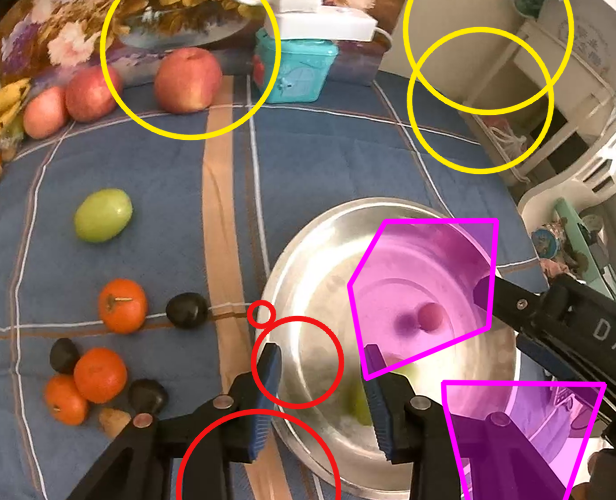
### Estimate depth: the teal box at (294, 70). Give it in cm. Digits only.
25

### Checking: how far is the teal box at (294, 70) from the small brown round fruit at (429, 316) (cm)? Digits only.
27

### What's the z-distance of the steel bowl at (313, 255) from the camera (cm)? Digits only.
19

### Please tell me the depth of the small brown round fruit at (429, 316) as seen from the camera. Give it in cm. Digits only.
18

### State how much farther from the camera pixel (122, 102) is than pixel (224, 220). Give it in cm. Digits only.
4

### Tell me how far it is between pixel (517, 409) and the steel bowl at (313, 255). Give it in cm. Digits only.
28

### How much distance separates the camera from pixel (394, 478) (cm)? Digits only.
13

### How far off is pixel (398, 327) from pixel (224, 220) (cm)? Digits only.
16

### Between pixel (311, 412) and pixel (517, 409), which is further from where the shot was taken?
pixel (517, 409)

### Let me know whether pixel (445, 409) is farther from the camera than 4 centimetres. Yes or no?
Yes

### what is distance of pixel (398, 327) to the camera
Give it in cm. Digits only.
20

